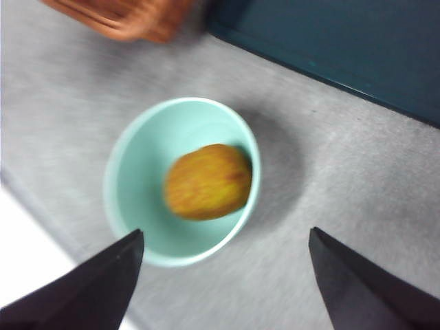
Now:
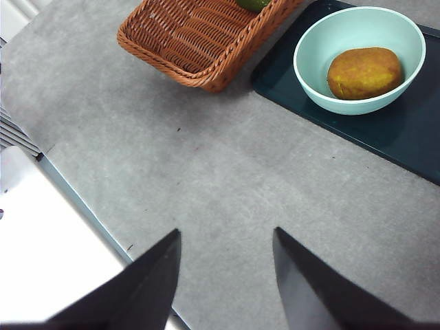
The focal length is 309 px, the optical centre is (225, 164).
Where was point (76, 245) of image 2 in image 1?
[27, 249]
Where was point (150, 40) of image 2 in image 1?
out of view
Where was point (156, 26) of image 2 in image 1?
out of view
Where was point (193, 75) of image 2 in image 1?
[120, 23]
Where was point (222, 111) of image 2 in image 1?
[173, 65]
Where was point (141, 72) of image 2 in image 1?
[73, 28]
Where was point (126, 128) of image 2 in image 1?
[64, 103]
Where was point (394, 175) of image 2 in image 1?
[393, 126]
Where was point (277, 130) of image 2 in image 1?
[242, 83]
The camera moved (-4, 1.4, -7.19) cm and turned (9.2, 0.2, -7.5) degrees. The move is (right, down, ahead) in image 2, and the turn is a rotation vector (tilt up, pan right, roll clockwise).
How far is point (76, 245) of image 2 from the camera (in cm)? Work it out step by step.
Match in image 1: (27, 249)
Lens distortion: small
Corrected for the turn = (27, 249) rotated by (-9.2, -0.2, 7.5) degrees = (2, 276)
Disparity in x = 2 - 76 = -74 px
Pixels from centre = 2 - 225 = -223 px
Depth = (focal length × move right - pixels from centre × move ahead) / disparity = (309 × (-4) - (-223) × (-7.19)) / (-74) = (-1236 - 1603.37) / (-74) = -2839.37 / (-74) = 38.4 cm
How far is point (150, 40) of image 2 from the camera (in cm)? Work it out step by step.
Match in image 1: out of view, so can't triangulate
Estimated depth ≈ 46.3 cm
